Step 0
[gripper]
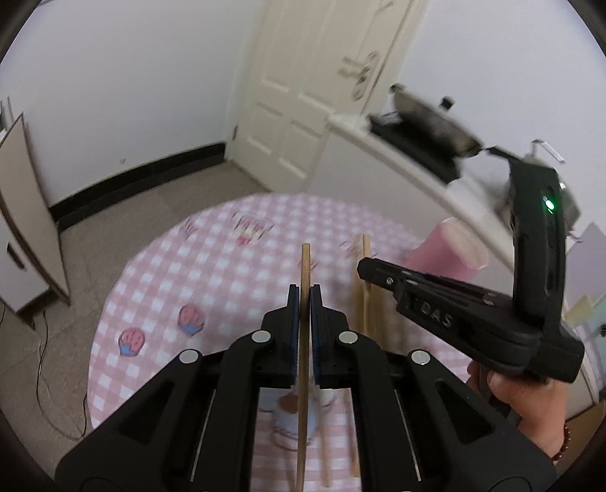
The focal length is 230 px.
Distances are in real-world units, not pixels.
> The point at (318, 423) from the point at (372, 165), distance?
Roughly 51.1 cm.
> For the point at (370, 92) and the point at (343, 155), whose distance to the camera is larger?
The point at (370, 92).
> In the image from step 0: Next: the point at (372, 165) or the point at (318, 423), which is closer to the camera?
The point at (318, 423).
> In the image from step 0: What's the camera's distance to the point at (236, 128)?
Roughly 147.7 cm.
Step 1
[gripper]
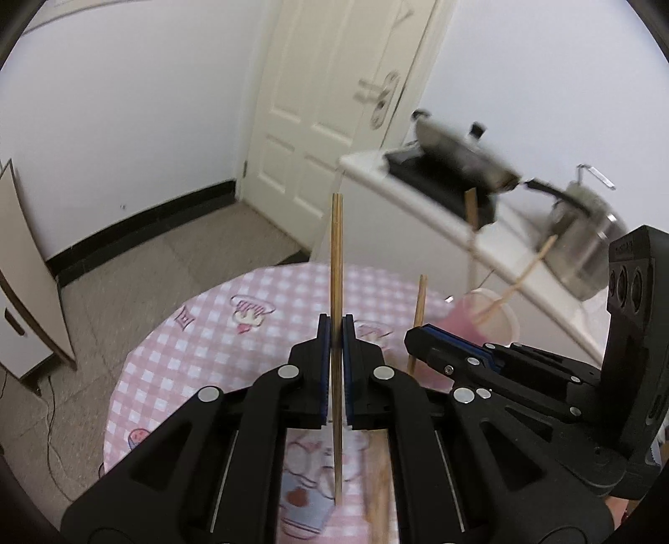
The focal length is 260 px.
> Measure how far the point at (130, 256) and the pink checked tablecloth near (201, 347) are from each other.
Roughly 123.2 cm.
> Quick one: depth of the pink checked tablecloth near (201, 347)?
Roughly 23.6 cm.
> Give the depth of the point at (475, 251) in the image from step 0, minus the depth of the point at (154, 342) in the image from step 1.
3.5 cm.
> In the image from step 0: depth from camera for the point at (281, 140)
Roughly 129.0 cm.
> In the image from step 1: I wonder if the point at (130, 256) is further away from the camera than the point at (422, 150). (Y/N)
Y.
